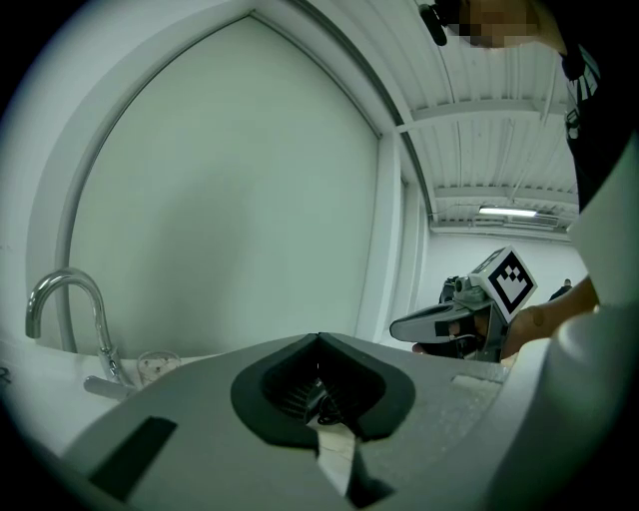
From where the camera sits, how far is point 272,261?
0.590 metres

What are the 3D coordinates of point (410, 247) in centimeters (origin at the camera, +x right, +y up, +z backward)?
(130.4, 14.8, -195.4)

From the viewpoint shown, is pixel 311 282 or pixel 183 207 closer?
pixel 183 207

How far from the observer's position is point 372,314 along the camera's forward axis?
45.11 inches

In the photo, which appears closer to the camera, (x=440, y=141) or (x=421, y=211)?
(x=440, y=141)

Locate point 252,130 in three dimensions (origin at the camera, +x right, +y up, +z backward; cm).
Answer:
(-26.2, 49.7, -45.5)

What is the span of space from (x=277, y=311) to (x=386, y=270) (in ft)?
2.954

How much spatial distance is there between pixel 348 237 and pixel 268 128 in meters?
0.760

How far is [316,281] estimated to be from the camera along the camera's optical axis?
79.0cm

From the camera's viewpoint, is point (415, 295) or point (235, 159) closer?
point (235, 159)

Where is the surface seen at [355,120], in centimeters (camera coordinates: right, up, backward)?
(31.0, 116.2, -99.5)

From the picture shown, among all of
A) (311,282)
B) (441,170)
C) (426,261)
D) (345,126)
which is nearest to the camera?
(311,282)

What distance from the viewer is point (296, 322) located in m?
0.705

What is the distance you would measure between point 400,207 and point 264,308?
214.2 cm

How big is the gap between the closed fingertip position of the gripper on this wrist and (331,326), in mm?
923

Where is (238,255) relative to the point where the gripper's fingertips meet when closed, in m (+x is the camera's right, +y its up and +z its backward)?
(-0.290, 0.062, -0.378)

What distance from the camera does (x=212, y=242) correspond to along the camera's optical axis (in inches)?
16.53

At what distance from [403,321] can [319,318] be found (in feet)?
2.358

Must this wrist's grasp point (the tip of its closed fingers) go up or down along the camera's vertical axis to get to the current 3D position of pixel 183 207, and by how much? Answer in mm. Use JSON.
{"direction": "up", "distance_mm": 203}

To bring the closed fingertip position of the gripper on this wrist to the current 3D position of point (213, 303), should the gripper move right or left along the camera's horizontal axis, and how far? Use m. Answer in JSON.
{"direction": "left", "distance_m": 0.360}

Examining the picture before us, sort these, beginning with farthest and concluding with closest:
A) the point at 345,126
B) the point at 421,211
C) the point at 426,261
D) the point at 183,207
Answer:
the point at 426,261, the point at 421,211, the point at 345,126, the point at 183,207

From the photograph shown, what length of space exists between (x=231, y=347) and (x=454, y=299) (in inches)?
26.31

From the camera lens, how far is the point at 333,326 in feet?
3.139

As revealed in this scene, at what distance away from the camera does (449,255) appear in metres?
3.154

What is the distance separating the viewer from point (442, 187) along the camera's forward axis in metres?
2.259

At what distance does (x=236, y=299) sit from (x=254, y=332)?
0.540 feet

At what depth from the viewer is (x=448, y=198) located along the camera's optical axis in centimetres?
221.8
